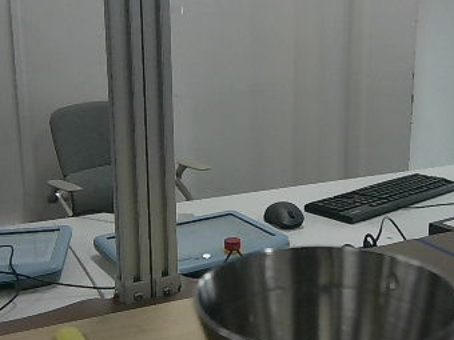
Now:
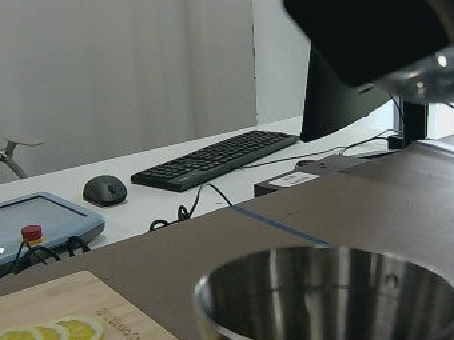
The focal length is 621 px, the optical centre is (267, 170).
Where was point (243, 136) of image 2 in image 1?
[406, 178]
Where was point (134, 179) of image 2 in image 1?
[307, 208]
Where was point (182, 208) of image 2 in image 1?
[368, 236]
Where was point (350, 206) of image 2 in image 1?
out of view
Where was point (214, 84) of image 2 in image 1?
[369, 127]
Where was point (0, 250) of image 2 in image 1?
[207, 255]
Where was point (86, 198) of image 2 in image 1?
[266, 220]
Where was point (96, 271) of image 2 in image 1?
hidden
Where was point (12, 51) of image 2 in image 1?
[189, 84]
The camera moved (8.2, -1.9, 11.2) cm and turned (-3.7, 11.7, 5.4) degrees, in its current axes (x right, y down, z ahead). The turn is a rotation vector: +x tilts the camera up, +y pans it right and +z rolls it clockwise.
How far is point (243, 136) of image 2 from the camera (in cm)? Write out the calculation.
Match in image 1: (406, 178)
Lens distortion: small
With the camera's turn undone = (406, 178) rotated by (3.7, -11.7, -5.4) degrees = (275, 131)
Parallax in x = 275 - 243 = 32 px
Pixels from centre = 275 - 267 = 8 px
Depth = (focal length · move right - pixels from centre · move ahead) / parallax = (621 · 8.2 - 8 · 11.2) / 32 = (5092.2 - 89.6) / 32 = 5002.6 / 32 = 156.3 cm
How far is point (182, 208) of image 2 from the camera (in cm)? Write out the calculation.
Match in image 1: (368, 236)
Lens distortion: small
With the camera's turn undone = (368, 236) rotated by (3.7, -11.7, -5.4) degrees = (244, 191)
Parallax in x = 244 - 182 = 62 px
Pixels from centre = 244 - 267 = -23 px
Depth = (focal length · move right - pixels from centre · move ahead) / parallax = (621 · 8.2 - (-23) · 11.2) / 62 = (5092.2 - (-257.6)) / 62 = 5349.8 / 62 = 86.3 cm
